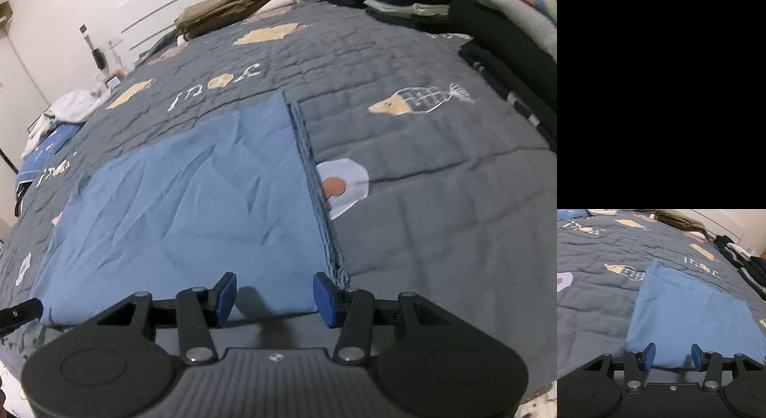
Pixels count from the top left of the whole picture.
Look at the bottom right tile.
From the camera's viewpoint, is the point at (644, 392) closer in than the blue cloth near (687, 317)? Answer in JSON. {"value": true}
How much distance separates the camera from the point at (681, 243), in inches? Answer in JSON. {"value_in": 28.4}
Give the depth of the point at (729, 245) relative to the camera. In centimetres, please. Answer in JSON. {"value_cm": 106.2}
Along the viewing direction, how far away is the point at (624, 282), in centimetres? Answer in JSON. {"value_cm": 25.5}
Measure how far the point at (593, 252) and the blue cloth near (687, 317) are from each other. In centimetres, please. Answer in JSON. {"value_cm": 29.1}
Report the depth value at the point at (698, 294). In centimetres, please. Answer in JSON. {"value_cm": 28.0}
